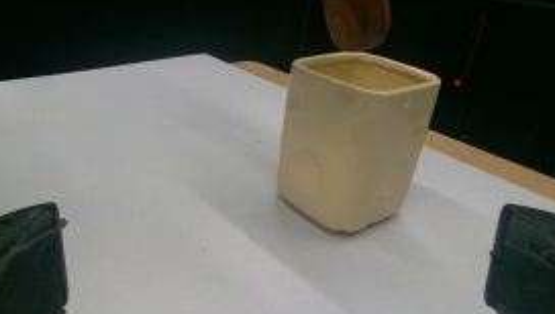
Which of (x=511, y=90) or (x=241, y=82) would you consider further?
(x=511, y=90)

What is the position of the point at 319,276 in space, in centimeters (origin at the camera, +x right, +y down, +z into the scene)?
(2.6, 7.6, 28.2)

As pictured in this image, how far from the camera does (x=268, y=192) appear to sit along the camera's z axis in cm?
36.7

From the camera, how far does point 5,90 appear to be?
0.496m

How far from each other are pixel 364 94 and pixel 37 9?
69.6cm

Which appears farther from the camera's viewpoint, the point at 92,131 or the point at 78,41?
the point at 78,41

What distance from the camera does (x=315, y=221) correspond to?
0.338m

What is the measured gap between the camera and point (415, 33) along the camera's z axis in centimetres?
173.5

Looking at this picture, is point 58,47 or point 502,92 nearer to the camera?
point 58,47

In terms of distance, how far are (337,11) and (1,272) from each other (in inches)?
8.22

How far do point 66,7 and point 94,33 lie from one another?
6.8 centimetres

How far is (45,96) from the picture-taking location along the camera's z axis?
49.3 centimetres

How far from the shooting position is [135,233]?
0.298 meters

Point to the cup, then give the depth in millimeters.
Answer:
[356, 139], 286 millimeters

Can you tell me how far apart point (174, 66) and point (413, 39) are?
1.311 metres

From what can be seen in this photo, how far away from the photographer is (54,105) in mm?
477

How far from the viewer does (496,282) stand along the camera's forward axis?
0.087 m

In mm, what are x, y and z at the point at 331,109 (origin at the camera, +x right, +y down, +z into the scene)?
(33, -30, 288)
